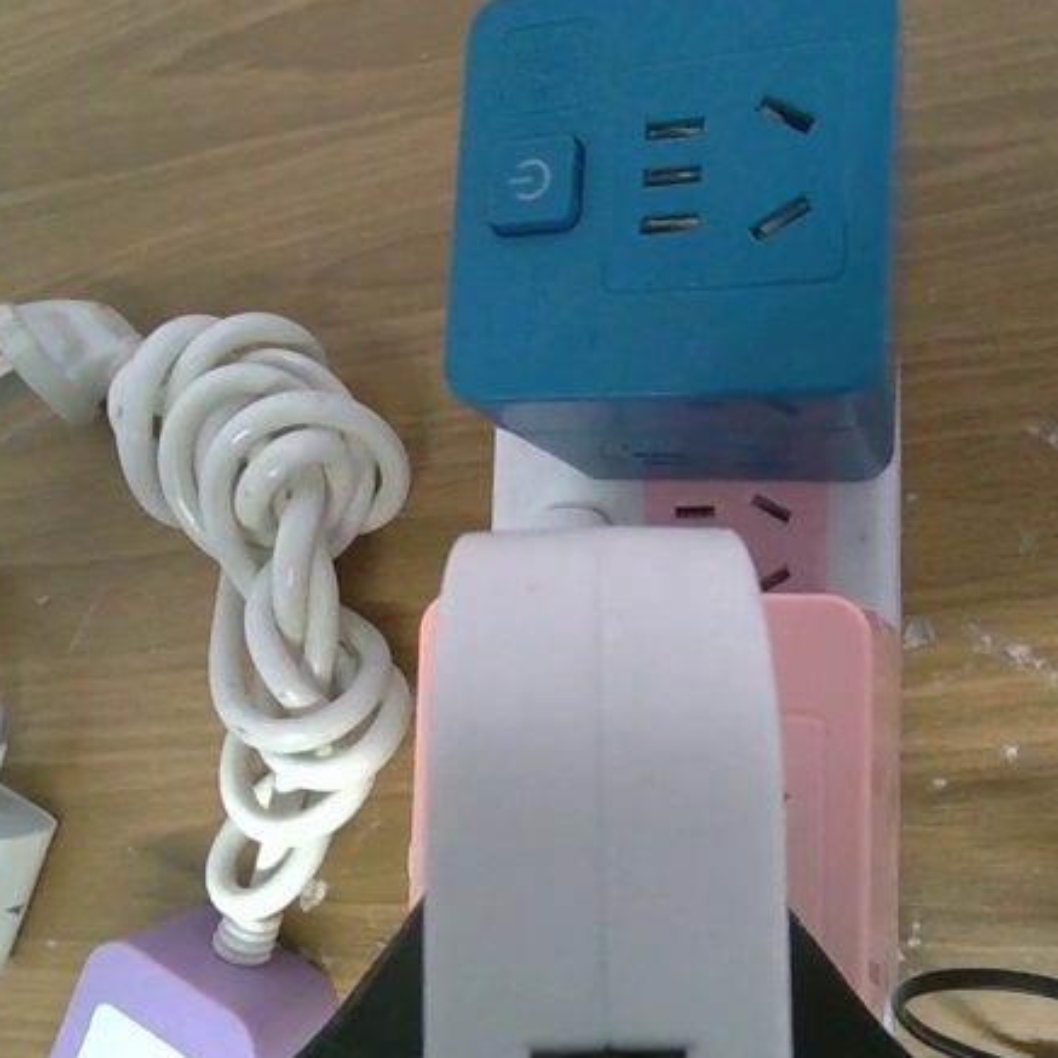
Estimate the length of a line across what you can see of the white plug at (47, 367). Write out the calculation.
Real span ≈ 2.7 cm
Opposite edges: (45, 406), (52, 300)
Span in pixels = √((52 - 45)² + (406 - 300)²) = 106 px
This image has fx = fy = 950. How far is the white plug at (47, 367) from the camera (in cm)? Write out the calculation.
Depth = focal length × real span / span in pixels = 950 × 2.7 / 106 = 24.2 cm
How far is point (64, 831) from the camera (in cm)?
25.4
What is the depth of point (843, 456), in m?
0.147
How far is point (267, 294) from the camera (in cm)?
24.9
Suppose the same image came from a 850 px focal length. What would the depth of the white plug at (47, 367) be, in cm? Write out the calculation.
Depth = focal length × real span / span in pixels = 850 × 2.7 / 106 = 21.7 cm
